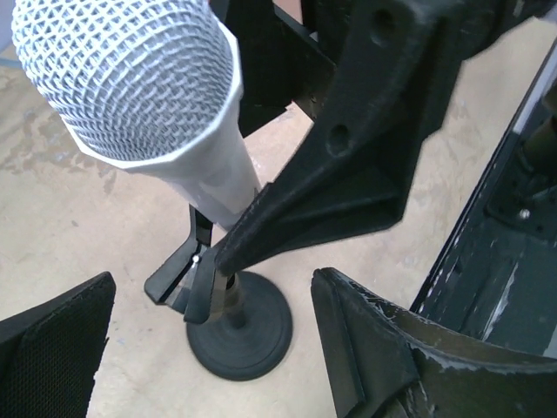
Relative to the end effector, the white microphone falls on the left.
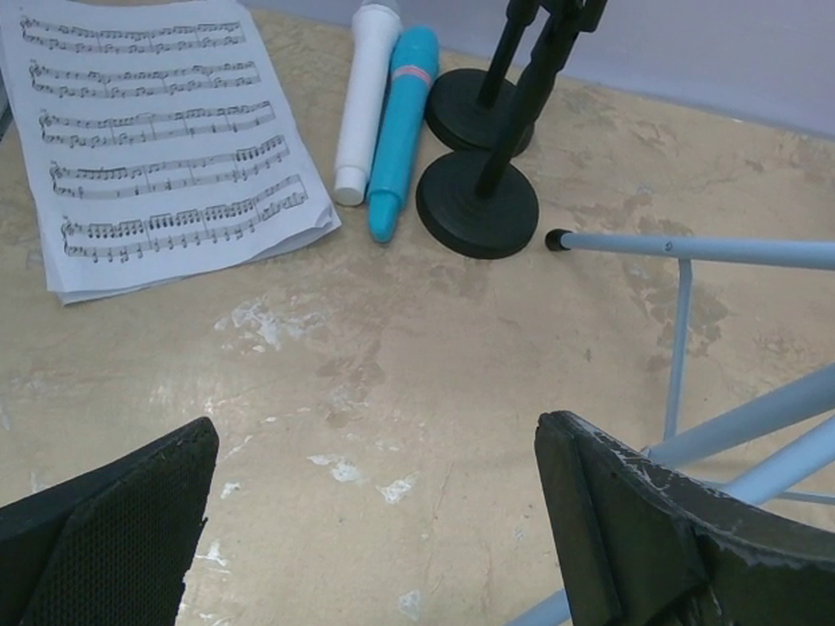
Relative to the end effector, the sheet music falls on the left.
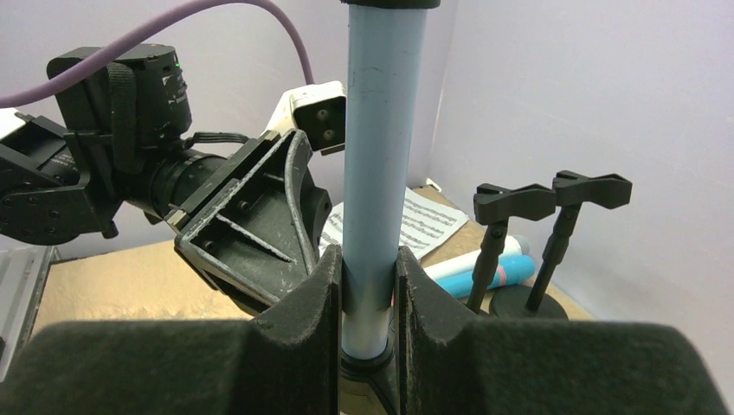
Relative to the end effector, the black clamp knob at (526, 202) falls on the right.
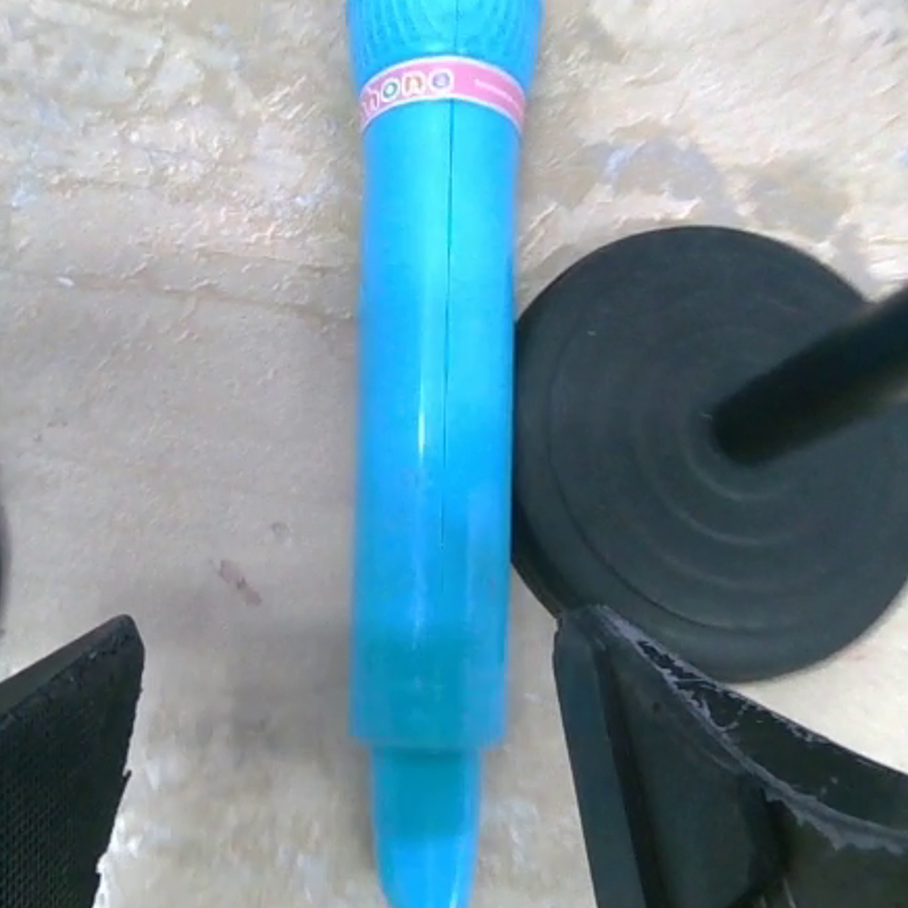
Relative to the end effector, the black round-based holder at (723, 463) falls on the right.
